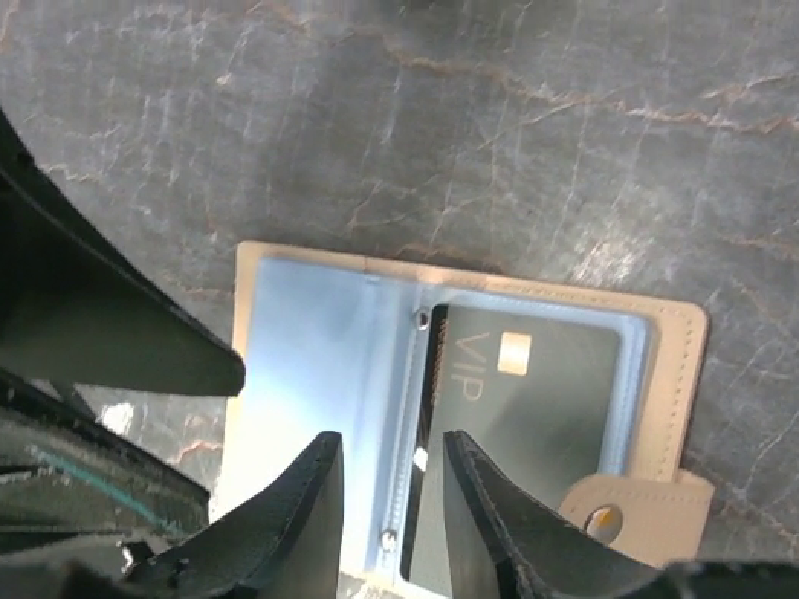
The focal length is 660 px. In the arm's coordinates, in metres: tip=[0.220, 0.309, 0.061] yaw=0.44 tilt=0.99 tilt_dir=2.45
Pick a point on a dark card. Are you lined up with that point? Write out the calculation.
Dark card: at (521, 367)
Spot straight below the gripper: (491, 423)
Gap right in the image ~ 0.012 m
Gap up in the image ~ 0.016 m
Image right, in the arm's axes = (cos(yaw), sin(yaw)) = (cos(0.44), sin(0.44)) = (0.905, 0.426)
Image up, in the arm's axes = (-sin(yaw), cos(yaw)) = (-0.426, 0.905)
Move = gap right * image right + gap up * image up = 0.012 * (0.905, 0.426) + 0.016 * (-0.426, 0.905) = (0.004, 0.020) m
Goal = tip + move = (0.220, 0.309) + (0.004, 0.020) = (0.224, 0.329) m
Distance to move = sqrt(0.004**2 + 0.020**2) = 0.02040 m
Lined up (within 0.02 m)? 0.02040 >= 0.02, so no
